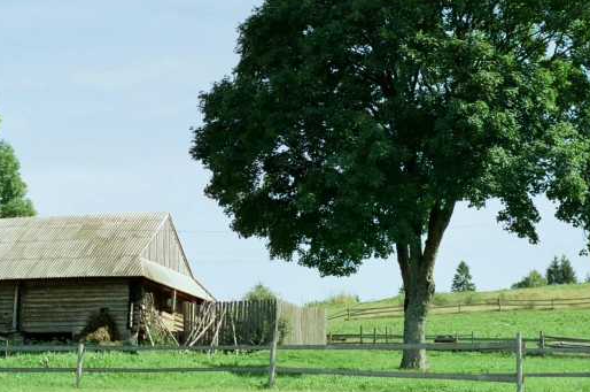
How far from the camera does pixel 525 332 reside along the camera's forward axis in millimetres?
54457

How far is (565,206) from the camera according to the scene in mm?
29010

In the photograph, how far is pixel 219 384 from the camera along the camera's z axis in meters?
23.4

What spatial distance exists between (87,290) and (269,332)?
863 cm

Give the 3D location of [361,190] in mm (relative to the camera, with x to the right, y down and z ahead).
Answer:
(2186, -197, 27226)

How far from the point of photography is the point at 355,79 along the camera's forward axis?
29.4m

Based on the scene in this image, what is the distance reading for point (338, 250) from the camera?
31613mm

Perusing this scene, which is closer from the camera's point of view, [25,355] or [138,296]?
[25,355]

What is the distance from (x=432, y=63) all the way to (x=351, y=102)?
3241 millimetres

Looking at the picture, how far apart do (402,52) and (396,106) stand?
2053mm

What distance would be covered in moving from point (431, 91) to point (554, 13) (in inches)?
208

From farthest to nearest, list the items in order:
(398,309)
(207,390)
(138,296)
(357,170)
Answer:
(398,309)
(138,296)
(357,170)
(207,390)

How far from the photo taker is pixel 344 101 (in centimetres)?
2870

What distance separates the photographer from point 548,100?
91.3 ft

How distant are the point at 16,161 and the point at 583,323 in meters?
41.4

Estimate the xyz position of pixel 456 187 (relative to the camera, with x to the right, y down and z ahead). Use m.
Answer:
(5.32, -0.28, 27.28)

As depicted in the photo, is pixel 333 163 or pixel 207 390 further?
pixel 333 163

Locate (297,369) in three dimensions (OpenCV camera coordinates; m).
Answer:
(0.07, 4.61, 21.89)

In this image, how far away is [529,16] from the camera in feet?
93.9

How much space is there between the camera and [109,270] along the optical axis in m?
36.3

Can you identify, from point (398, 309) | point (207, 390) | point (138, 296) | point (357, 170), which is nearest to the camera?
point (207, 390)

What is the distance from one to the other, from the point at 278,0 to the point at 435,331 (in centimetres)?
3237

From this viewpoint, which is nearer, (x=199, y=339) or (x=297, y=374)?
(x=297, y=374)
